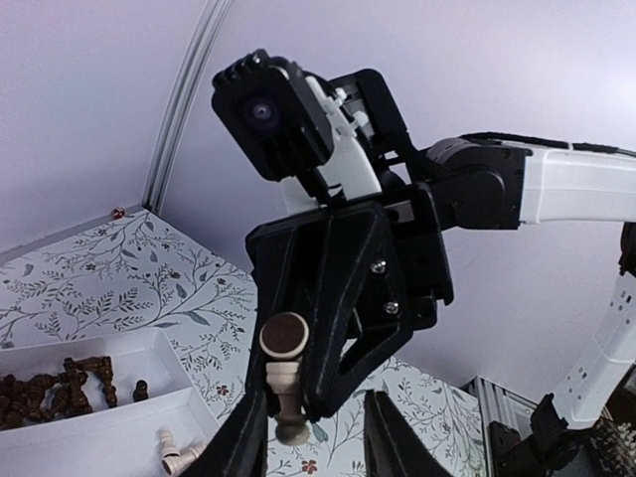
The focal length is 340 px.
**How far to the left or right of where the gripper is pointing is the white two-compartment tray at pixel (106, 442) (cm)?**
left: 18.4 cm

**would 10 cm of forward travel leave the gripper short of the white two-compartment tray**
no

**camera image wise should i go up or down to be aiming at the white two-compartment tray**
down

